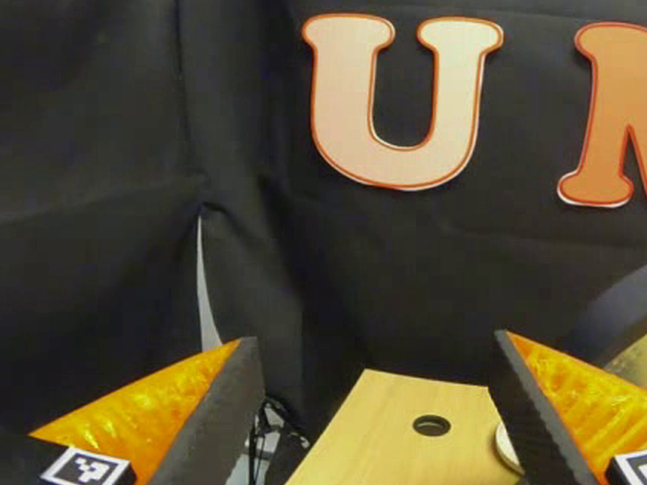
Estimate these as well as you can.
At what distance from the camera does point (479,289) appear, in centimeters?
79.9 centimeters
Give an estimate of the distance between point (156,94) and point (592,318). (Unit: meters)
0.791 meters
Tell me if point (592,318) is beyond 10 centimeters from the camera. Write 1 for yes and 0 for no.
1
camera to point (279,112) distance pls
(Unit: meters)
0.863 meters
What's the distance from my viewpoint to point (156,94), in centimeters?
80.6 centimeters
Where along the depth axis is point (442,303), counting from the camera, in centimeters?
84.3 centimeters
